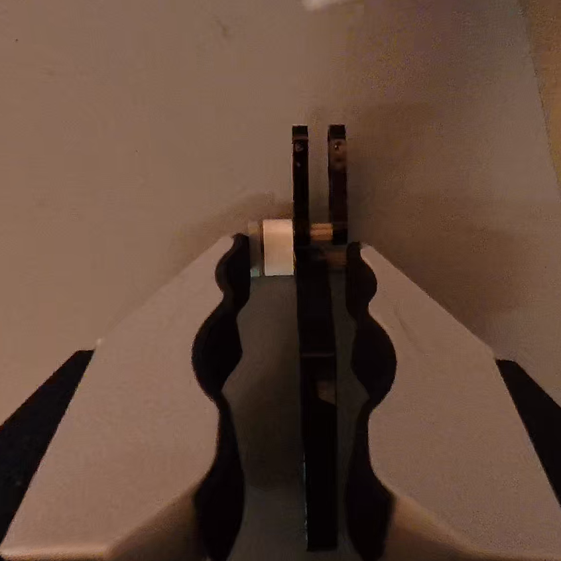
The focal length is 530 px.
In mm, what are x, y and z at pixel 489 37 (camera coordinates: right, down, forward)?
(69, -79, 176)

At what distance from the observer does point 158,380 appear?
89 mm

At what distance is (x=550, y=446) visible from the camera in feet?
0.247

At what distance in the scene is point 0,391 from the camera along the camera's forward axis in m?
0.142

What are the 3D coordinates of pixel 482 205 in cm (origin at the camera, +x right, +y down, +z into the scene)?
(6.2, -2.2, 16.1)

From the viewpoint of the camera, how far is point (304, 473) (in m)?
0.135

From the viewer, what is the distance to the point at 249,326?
0.489 feet

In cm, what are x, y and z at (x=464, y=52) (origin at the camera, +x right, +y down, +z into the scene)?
(6.0, -7.3, 17.4)

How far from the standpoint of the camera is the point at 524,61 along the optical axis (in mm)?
174

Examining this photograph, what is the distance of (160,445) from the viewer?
0.077 metres

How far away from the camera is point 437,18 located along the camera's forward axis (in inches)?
6.98

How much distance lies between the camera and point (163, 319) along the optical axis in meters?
0.103
